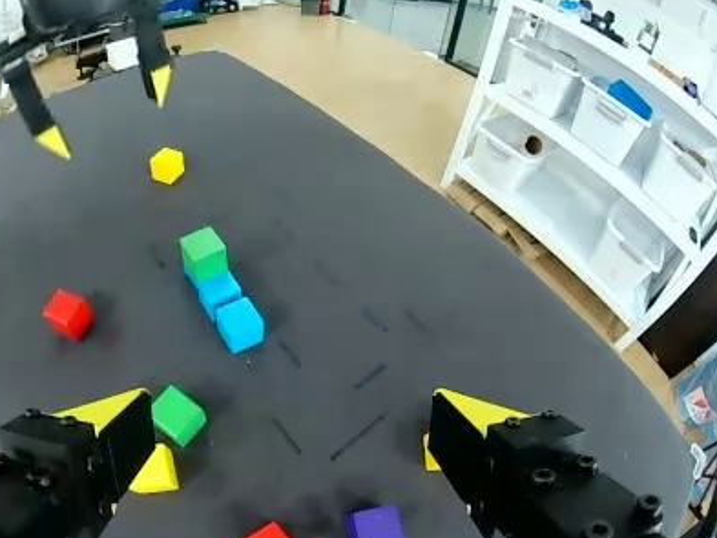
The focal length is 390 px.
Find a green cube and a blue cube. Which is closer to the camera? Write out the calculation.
Green cube: pixel (177, 414), depth: about 24.4 cm
Blue cube: pixel (239, 320), depth: about 30.2 cm
Depths: 24.4 < 30.2
Answer: green cube
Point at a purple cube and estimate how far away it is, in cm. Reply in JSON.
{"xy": [373, 529], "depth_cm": 20.2}
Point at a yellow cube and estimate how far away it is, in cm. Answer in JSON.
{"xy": [166, 165], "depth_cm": 43.3}
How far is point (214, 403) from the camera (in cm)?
28.3
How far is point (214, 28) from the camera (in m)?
2.967
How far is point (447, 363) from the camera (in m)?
0.325
